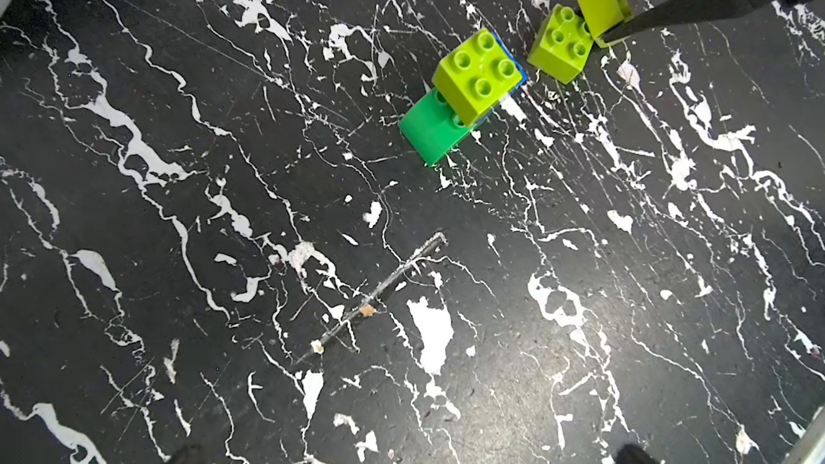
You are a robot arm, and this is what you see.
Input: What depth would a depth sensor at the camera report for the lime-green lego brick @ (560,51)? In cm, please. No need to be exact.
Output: 26 cm
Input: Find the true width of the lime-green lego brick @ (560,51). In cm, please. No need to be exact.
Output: 3 cm
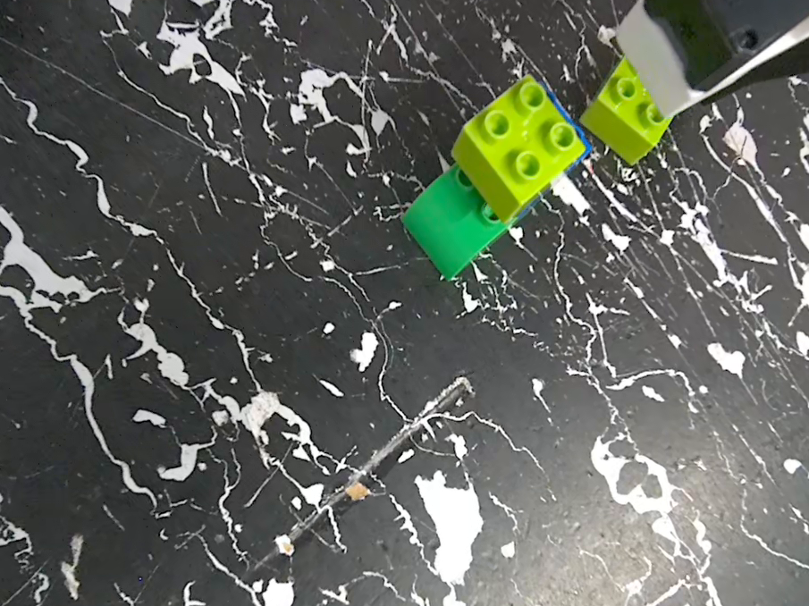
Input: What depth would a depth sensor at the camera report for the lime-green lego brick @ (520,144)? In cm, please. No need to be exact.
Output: 20 cm
